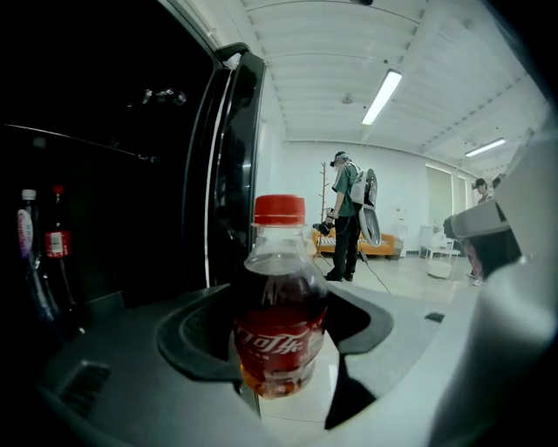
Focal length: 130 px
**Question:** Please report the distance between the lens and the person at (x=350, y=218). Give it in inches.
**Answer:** Roughly 54.1 inches from the viewpoint.

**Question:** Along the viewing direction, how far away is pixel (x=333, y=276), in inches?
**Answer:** Depth: 57.3 inches.

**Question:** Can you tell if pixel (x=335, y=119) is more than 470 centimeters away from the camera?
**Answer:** no

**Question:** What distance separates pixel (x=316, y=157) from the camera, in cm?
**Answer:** It's 288.5 centimeters away.

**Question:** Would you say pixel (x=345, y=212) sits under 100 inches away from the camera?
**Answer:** yes

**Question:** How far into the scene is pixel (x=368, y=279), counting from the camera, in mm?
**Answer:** It's 1489 millimeters away.

